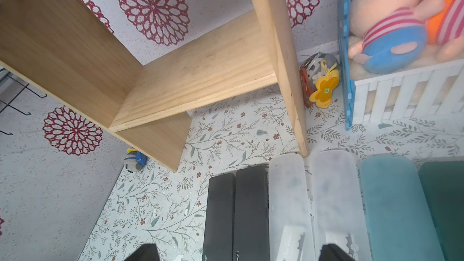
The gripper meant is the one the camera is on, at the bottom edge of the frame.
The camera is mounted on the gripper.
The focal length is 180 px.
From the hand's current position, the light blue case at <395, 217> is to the right.
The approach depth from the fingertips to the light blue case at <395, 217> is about 140mm.
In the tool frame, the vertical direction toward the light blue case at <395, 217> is down.
